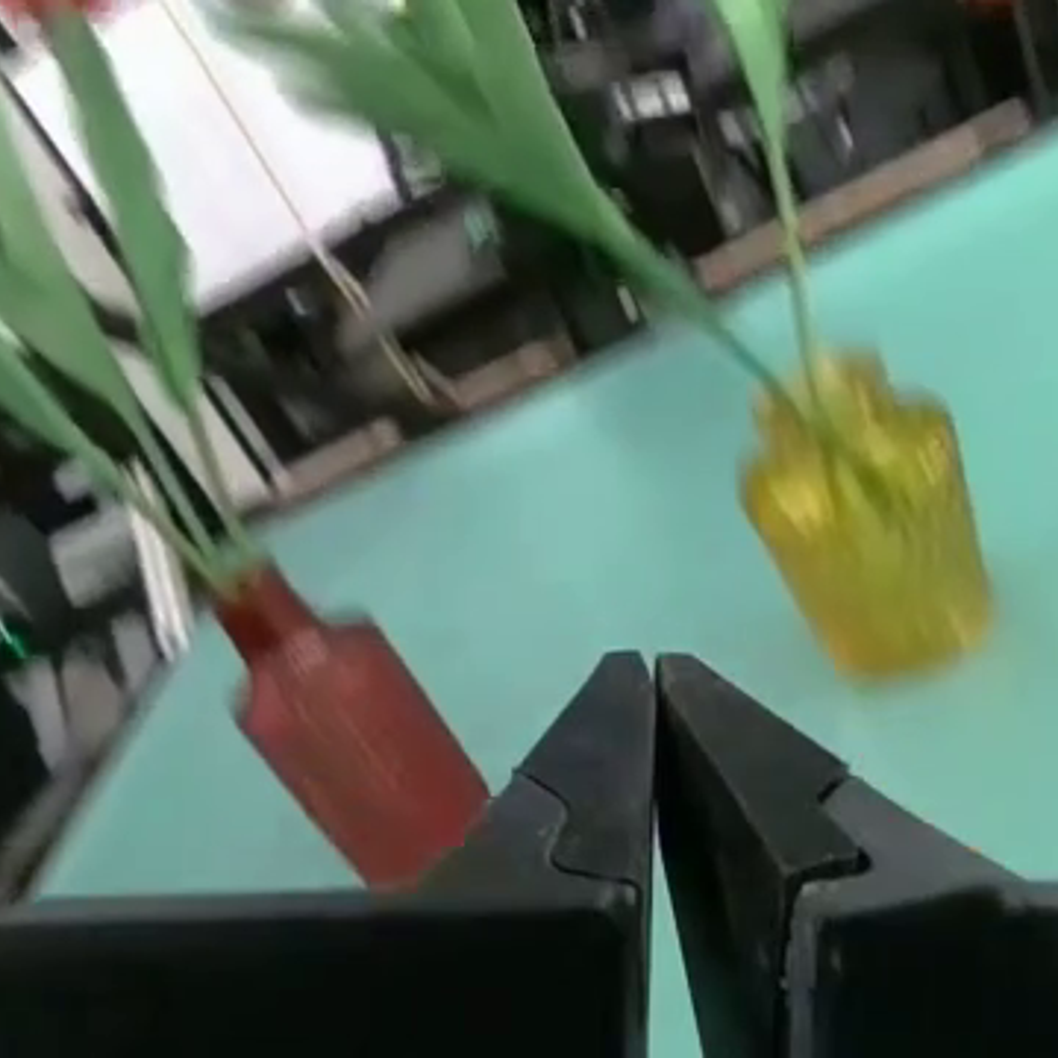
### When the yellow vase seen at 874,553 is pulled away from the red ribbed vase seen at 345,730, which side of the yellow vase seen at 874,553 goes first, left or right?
right

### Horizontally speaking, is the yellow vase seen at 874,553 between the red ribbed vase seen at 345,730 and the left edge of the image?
no

